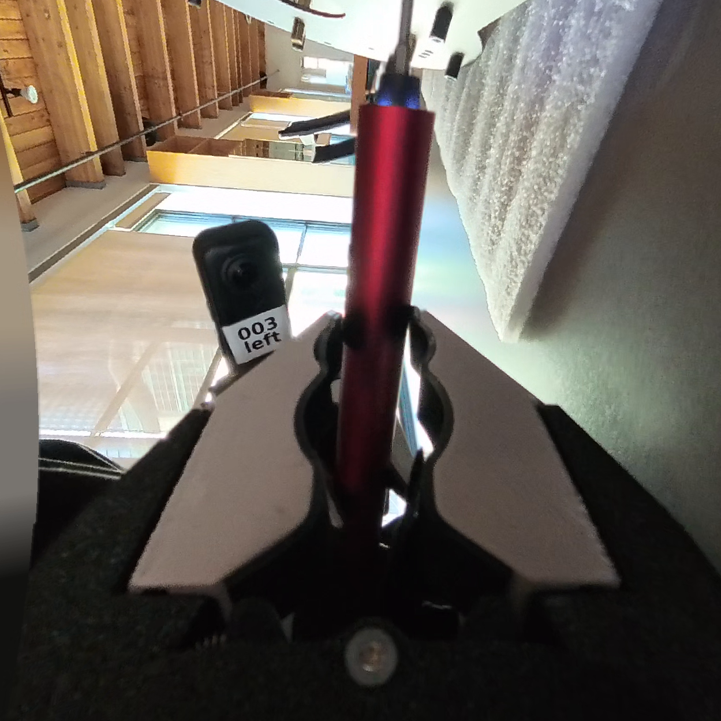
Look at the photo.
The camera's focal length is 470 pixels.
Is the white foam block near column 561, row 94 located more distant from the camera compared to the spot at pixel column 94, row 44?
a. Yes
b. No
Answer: b
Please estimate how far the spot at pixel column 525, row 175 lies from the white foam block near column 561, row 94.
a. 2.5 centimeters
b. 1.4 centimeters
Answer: a
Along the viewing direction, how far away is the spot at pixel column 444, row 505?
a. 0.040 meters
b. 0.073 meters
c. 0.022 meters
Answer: b
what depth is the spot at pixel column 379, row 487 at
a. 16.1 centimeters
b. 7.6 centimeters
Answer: a
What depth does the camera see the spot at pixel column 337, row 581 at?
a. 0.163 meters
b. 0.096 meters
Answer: a
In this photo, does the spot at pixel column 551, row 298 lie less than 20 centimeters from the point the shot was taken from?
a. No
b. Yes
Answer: b
